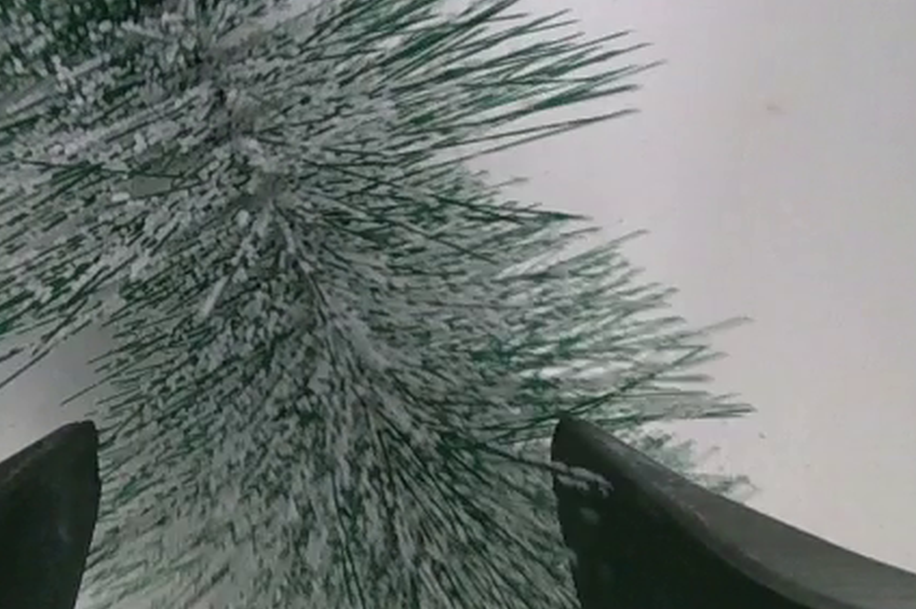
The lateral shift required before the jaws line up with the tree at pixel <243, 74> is 1.7 cm left.
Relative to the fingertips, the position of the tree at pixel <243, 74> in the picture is higher.
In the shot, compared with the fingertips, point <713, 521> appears lower.
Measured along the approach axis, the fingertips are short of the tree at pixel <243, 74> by 7.4 cm.
